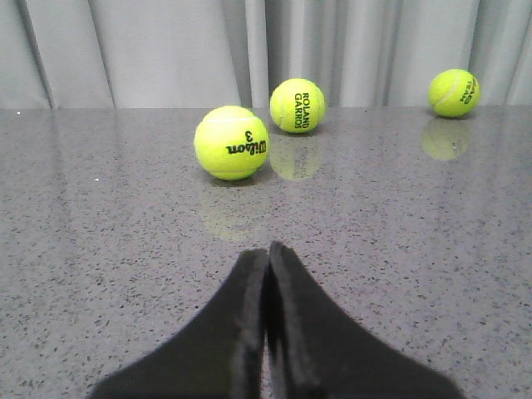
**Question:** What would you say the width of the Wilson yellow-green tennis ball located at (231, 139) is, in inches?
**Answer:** 2.6

